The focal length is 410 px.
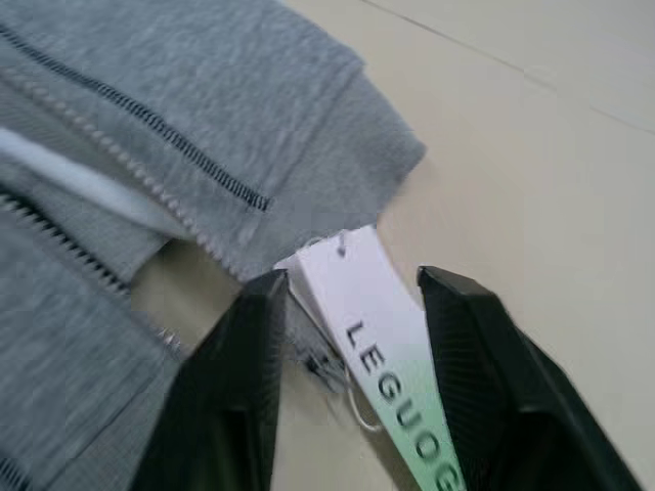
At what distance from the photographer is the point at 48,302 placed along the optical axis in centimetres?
9.6

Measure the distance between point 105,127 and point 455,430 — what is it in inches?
4.53

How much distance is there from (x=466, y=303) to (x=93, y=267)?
3.61 inches

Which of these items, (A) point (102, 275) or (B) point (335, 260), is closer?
(A) point (102, 275)

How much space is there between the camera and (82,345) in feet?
0.311

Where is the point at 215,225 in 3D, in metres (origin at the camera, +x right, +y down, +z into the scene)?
(-0.030, -0.005, 0.115)

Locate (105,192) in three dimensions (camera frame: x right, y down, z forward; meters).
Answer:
(-0.058, -0.014, 0.108)

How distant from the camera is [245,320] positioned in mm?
73

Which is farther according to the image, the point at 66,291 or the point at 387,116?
the point at 387,116

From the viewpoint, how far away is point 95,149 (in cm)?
10.8

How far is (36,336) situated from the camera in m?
0.091

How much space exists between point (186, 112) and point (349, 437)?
0.108 metres

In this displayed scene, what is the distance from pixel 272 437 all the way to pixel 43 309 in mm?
64

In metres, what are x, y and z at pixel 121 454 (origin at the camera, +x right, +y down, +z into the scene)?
(-0.046, 0.048, 0.091)

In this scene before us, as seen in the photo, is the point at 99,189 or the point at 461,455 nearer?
the point at 461,455

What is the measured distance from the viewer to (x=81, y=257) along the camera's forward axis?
10.5 centimetres

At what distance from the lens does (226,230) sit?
0.116 m

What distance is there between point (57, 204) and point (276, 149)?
62mm

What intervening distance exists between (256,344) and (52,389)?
56mm

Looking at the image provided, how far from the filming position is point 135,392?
9.7 cm

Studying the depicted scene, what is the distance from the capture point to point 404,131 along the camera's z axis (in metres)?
0.161

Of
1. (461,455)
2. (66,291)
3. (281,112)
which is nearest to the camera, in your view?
(461,455)

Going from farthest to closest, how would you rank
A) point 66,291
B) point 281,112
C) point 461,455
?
point 281,112 > point 66,291 > point 461,455
